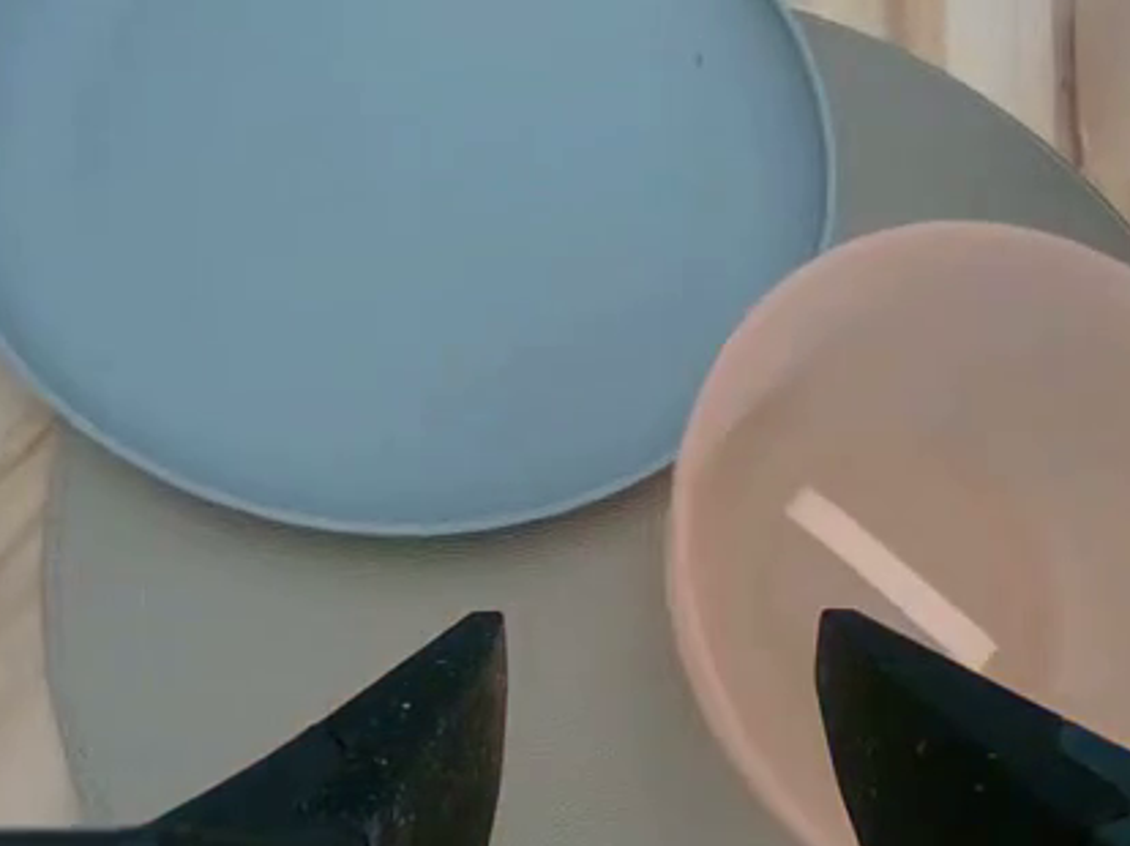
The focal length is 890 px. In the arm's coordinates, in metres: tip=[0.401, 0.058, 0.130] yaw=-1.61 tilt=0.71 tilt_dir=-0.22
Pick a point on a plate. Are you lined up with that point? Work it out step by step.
Plate: at (372, 238)
Spot straight below the gripper: (547, 730)
Offset right in the image ≈ -0.058 m
Offset up in the image ≈ 0.143 m
Image right, in the arm's axes = (cos(yaw), sin(yaw)) = (cos(-1.61), sin(-1.61)) = (-0.039, -0.999)
Image up, in the arm's axes = (-sin(yaw), cos(yaw)) = (0.999, -0.039)
Move = offset right * image right + offset up * image up = -0.058 * (-0.039, -0.999) + 0.143 * (0.999, -0.039) = (0.145, 0.052) m
Target = tip + move = (0.401, 0.058) + (0.145, 0.052) = (0.546, 0.110) m
Length of the move = sqrt(0.145^2 + 0.052^2) = 0.154 m
Lined up (within 0.02 m)? 0.154 >= 0.02, so no
